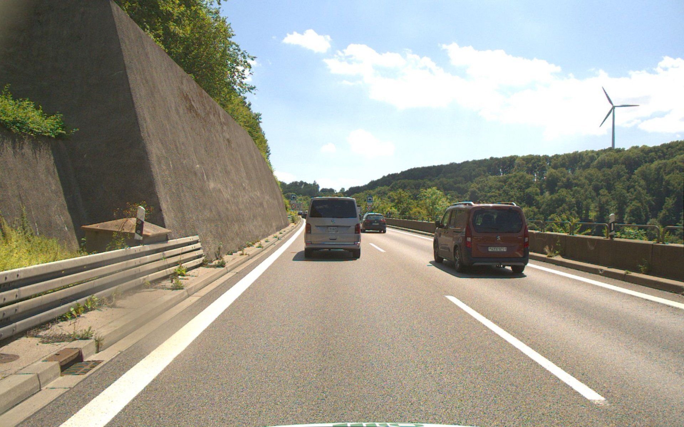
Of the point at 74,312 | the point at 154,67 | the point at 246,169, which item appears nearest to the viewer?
the point at 74,312

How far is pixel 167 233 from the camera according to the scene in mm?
11337

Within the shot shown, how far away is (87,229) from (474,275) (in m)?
9.10

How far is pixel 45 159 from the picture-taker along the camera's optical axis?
1083cm

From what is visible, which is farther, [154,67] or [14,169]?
[154,67]

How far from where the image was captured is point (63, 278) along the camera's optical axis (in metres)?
6.86

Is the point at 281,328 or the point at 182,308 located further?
the point at 182,308

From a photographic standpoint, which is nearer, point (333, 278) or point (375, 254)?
point (333, 278)

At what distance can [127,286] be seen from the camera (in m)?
9.09

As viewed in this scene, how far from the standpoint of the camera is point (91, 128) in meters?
12.1

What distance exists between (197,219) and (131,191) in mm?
3111

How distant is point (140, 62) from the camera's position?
13705mm

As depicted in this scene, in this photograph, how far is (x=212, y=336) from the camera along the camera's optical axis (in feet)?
23.2

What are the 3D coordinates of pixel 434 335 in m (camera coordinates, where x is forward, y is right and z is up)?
(7.38, 1.11, -1.53)

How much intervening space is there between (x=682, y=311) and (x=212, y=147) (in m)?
15.7

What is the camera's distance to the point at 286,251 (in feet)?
72.7

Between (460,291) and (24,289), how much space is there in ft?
25.6

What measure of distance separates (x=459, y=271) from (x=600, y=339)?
833 centimetres

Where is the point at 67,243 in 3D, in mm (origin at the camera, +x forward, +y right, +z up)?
(10694, -5199, -593)

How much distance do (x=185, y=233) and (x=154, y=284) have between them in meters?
3.18

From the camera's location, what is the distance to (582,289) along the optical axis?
12.4 metres

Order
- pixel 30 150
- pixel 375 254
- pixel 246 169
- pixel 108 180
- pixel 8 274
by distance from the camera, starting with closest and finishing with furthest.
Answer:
pixel 8 274 → pixel 30 150 → pixel 108 180 → pixel 375 254 → pixel 246 169

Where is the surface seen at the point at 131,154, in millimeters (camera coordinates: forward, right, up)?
(12273, -4604, 1123)
